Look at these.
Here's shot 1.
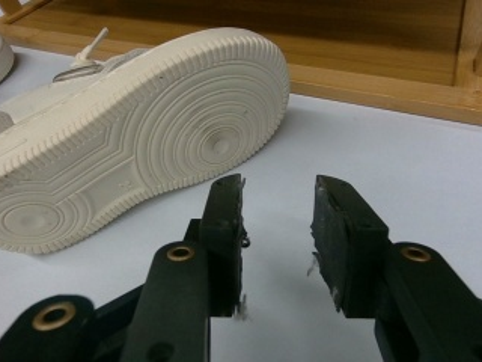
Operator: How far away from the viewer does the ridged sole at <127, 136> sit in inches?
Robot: The camera is 5.5 inches from the ridged sole at <127, 136>.
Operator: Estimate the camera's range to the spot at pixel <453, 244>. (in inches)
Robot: About 5.5 inches from the camera.
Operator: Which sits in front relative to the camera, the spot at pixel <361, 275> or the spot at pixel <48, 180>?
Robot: It's the spot at pixel <361, 275>.
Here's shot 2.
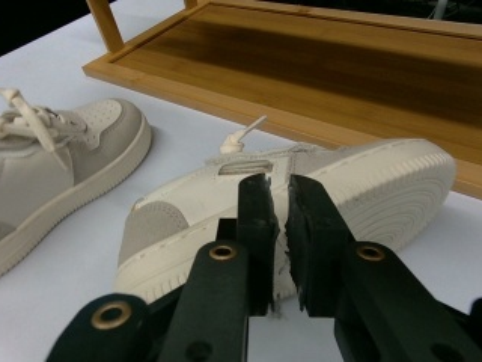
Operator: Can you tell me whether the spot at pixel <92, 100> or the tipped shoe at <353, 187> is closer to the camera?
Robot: Looks like the tipped shoe at <353, 187>.
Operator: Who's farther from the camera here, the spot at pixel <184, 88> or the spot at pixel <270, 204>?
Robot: I think the spot at pixel <184, 88>.
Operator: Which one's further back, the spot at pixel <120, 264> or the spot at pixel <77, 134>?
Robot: It's the spot at pixel <77, 134>.
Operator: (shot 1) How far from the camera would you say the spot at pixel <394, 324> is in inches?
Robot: I'd estimate 2.6 inches.
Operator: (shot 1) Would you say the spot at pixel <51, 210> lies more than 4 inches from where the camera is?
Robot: Yes.
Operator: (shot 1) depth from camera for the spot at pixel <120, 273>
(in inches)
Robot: 6.1 inches or so.
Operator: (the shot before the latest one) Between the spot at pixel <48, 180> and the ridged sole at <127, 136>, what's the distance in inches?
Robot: I get 1.4 inches.
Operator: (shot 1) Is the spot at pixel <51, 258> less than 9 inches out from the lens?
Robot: Yes.
